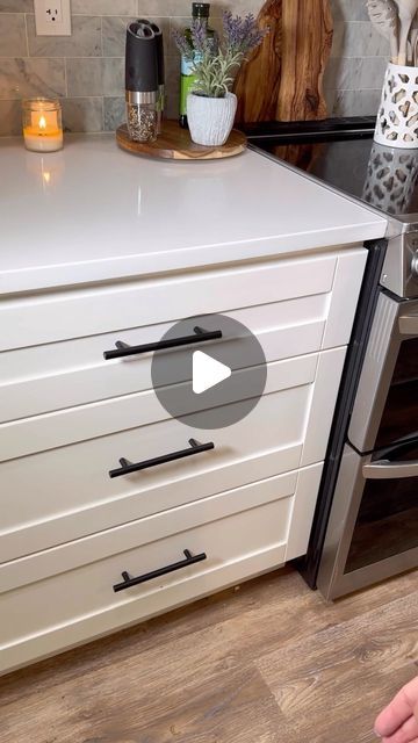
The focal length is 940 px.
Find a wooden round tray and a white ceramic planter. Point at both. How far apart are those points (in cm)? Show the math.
Wooden round tray: at (180, 144), depth ≈ 169.4 cm
White ceramic planter: at (210, 118), depth ≈ 165.9 cm
Offset in the image plane ≈ 6.6 cm
Depth offset = 169.4 − 165.9 = 3.5 cm
Distance = √(offset in the image plane² + depth offset²) = √(6.6² + 3.5²) = 7.5 cm
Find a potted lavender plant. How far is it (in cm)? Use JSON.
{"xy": [216, 74], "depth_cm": 164.5}
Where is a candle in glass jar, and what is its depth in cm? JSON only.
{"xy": [42, 124], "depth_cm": 165.2}
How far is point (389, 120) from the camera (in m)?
1.757
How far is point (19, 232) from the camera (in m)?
1.357
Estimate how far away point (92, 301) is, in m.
1.341
